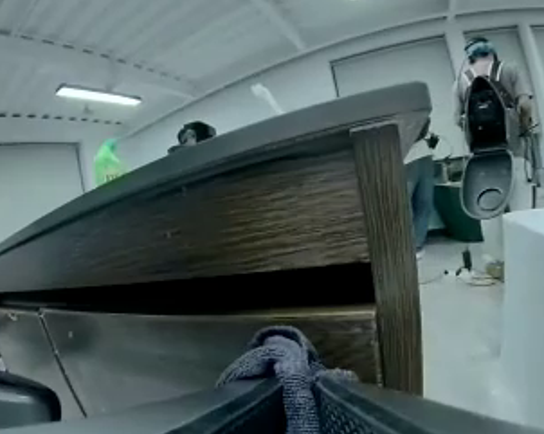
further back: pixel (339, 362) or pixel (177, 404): Pixel (339, 362)
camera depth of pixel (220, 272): 14 centimetres
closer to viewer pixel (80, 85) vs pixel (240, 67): Pixel (80, 85)
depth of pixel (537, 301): 49 centimetres
